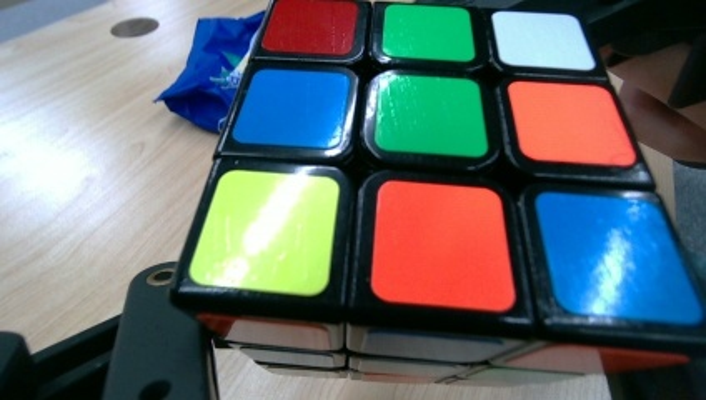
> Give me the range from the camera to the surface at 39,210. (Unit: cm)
22.4 cm
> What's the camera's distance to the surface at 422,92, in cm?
6.6 cm
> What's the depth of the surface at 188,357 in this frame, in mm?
59 mm
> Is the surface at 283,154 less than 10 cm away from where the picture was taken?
yes
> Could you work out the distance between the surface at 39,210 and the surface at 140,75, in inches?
6.3 in
